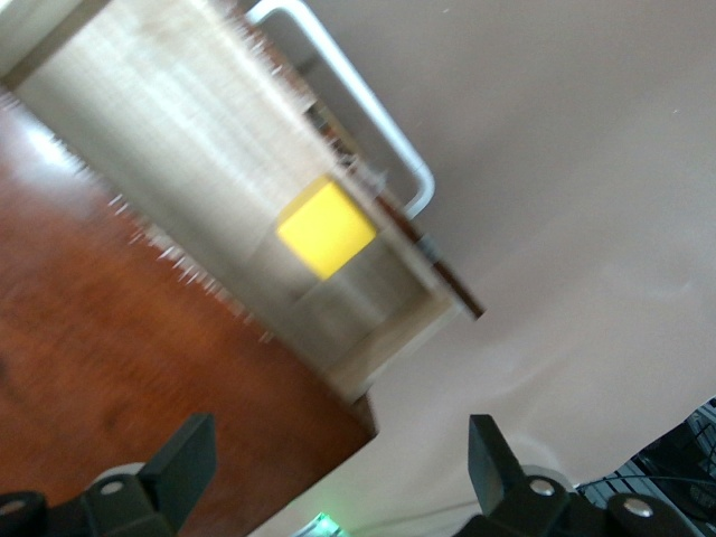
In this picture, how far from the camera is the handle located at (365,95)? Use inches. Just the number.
16.7
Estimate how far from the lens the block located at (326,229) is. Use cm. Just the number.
30.2
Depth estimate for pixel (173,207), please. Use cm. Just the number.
30.7
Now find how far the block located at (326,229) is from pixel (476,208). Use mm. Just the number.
244
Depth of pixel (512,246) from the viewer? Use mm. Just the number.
511
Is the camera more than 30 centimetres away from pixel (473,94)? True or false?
True.
